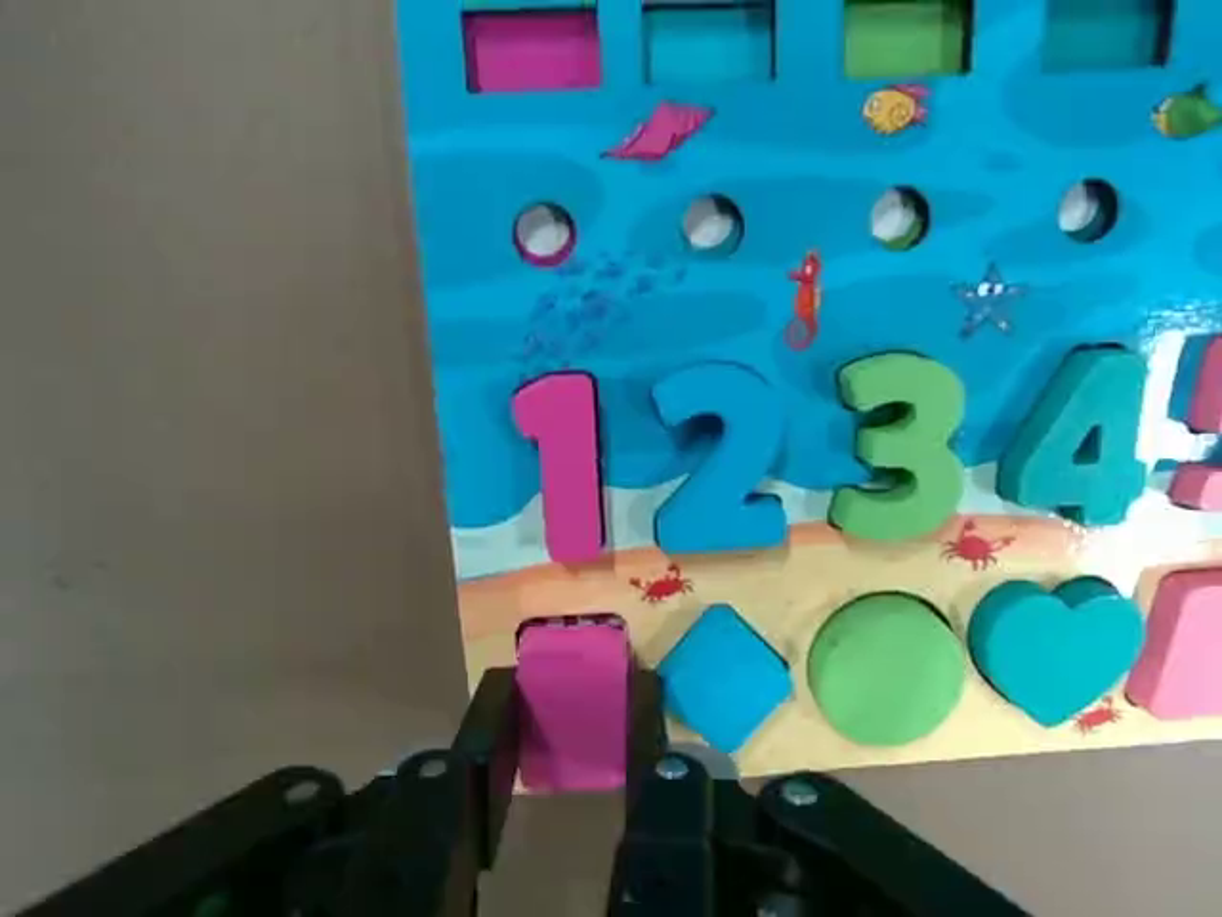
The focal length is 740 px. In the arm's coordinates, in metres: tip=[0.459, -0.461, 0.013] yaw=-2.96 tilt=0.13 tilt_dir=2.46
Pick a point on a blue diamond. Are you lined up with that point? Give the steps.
Blue diamond: pixel (724, 673)
Spot straight below the gripper: (575, 709)
Error right in the picture ≈ 0.034 m
Error up in the picture ≈ 0.003 m
Picture right, in the arm's axes = (cos(yaw), sin(yaw)) = (cos(-2.96), sin(-2.96)) = (-0.984, -0.181)
Picture up, in the arm's axes = (-sin(yaw), cos(yaw)) = (0.181, -0.984)
Move = error right · picture right + error up · picture up = 0.034 · (-0.984, -0.181) + 0.003 · (0.181, -0.984) = (-0.033, -0.009) m
Goal = tip + move = (0.459, -0.461) + (-0.033, -0.009) = (0.426, -0.470) m
Distance to move = √((-0.033)² + (-0.009)²) = 0.034 m
Lined up (within 0.02 m)? 0.034 ≥ 0.02, so no
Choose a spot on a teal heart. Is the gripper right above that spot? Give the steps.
Teal heart: pixel (1051, 648)
Spot straight below the gripper: (575, 709)
Error right in the picture ≈ 0.108 m
Error up in the picture ≈ 0.007 m
Picture right, in the arm's axes = (cos(yaw), sin(yaw)) = (cos(-2.96), sin(-2.96)) = (-0.984, -0.181)
Picture up, in the arm's axes = (-sin(yaw), cos(yaw)) = (0.181, -0.984)
Move = error right · picture right + error up · picture up = 0.108 · (-0.984, -0.181) + 0.007 · (0.181, -0.984) = (-0.105, -0.026) m
Goal = tip + move = (0.459, -0.461) + (-0.105, -0.026) = (0.354, -0.487) m
Distance to move = √((-0.105)² + (-0.026)²) = 0.108 m
Lined up (within 0.02 m)? 0.108 ≥ 0.02, so no
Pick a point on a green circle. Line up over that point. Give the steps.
Green circle: pixel (883, 665)
Spot straight below the gripper: (575, 709)
Error right in the picture ≈ 0.070 m
Error up in the picture ≈ 0.003 m
Picture right, in the arm's axes = (cos(yaw), sin(yaw)) = (cos(-2.96), sin(-2.96)) = (-0.984, -0.181)
Picture up, in the arm's axes = (-sin(yaw), cos(yaw)) = (0.181, -0.984)
Move = error right · picture right + error up · picture up = 0.070 · (-0.984, -0.181) + 0.003 · (0.181, -0.984) = (-0.068, -0.016) m
Goal = tip + move = (0.459, -0.461) + (-0.068, -0.016) = (0.391, -0.477) m
Distance to move = √((-0.068)² + (-0.016)²) = 0.070 m
Already lined up (within 0.02 m)? 0.070 ≥ 0.02, so no
